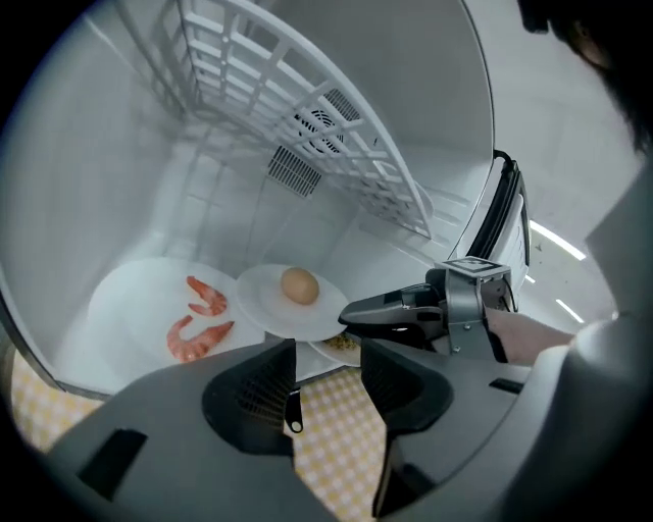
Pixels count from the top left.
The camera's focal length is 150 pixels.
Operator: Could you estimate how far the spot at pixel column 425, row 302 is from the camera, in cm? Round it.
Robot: about 13 cm
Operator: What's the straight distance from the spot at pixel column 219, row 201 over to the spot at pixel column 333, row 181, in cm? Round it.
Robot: about 19 cm
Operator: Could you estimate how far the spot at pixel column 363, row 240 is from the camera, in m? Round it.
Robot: about 0.31 m
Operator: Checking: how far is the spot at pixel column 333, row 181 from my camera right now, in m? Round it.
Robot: about 0.26 m
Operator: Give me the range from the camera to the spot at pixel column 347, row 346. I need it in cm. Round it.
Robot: about 20 cm
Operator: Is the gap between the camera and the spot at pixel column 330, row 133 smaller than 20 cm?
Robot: yep
